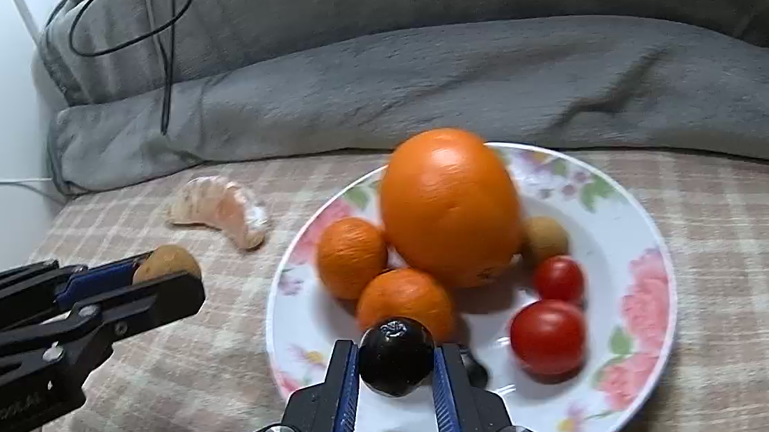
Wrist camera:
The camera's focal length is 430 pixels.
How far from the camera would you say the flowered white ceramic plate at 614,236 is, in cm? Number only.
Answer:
18.0
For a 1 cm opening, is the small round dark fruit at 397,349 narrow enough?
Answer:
no
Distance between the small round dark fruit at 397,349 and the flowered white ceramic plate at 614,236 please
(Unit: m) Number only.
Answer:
0.125
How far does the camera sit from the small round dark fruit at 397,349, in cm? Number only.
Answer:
11.7
